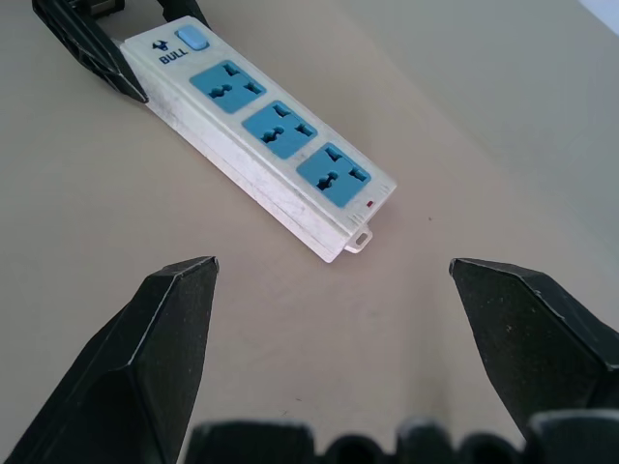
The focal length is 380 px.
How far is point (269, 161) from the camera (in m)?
0.207
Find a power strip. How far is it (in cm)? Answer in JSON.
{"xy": [267, 142], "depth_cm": 22.1}
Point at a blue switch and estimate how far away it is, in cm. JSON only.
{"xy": [188, 34], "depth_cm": 22.6}
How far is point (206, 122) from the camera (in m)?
0.210
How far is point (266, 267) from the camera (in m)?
0.219
